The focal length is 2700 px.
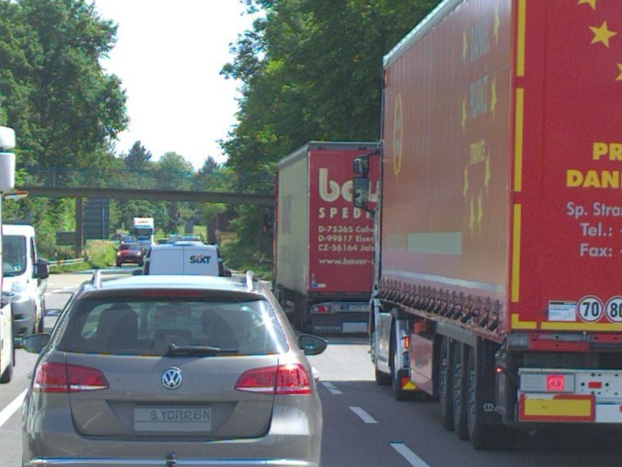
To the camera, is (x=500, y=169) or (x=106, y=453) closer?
(x=106, y=453)

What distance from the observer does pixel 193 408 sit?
1670 centimetres

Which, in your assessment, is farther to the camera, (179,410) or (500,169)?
(500,169)

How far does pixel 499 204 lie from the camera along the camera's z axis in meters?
22.1

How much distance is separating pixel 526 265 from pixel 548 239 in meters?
0.31

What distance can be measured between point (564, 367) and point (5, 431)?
7.06m

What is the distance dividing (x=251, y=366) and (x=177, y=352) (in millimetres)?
442

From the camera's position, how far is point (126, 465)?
14569 millimetres

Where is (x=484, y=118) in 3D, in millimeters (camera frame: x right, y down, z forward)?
(1516, -992, 23723)

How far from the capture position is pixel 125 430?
1465 centimetres

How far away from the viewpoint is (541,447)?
21999 mm

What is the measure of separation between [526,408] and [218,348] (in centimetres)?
548

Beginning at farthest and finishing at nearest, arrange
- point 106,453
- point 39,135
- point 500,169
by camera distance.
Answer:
point 39,135
point 500,169
point 106,453

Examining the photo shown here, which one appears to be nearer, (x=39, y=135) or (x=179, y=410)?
(x=179, y=410)

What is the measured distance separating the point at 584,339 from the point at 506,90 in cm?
346

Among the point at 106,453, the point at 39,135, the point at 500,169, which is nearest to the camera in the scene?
the point at 106,453

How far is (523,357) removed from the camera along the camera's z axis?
71.4 ft

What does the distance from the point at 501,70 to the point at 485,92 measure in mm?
1627

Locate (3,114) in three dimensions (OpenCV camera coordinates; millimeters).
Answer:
(-3281, -1264, 28811)

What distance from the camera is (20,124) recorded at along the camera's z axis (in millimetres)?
30927

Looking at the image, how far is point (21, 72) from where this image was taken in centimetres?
3104

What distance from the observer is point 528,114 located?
65.2ft

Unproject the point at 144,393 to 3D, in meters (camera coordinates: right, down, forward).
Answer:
(-0.90, 0.86, 14.67)
